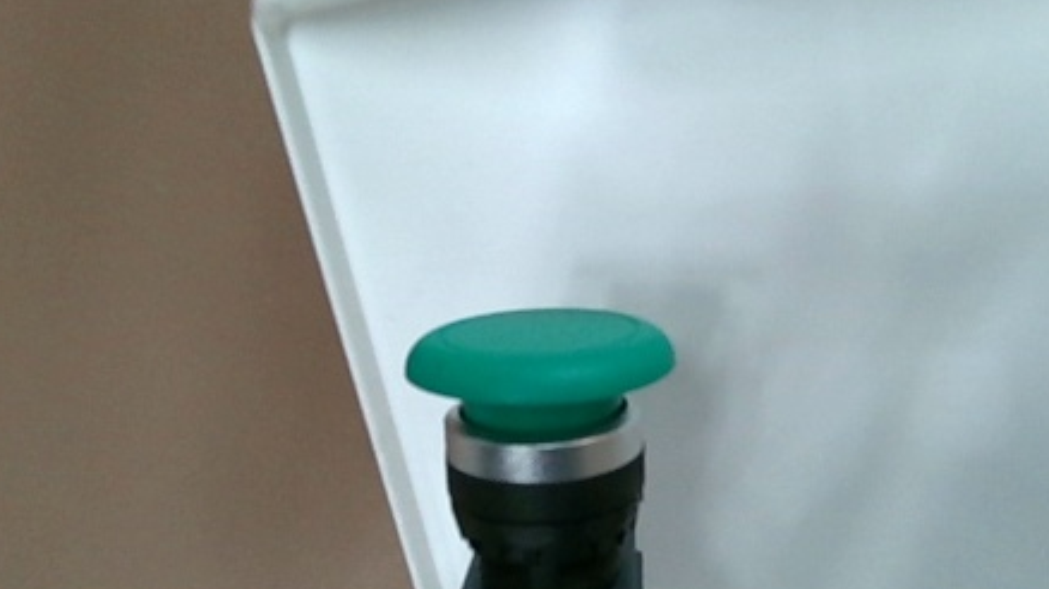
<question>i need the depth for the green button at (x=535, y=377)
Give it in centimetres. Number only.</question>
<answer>13.1</answer>
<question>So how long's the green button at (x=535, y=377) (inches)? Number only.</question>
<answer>1.5</answer>
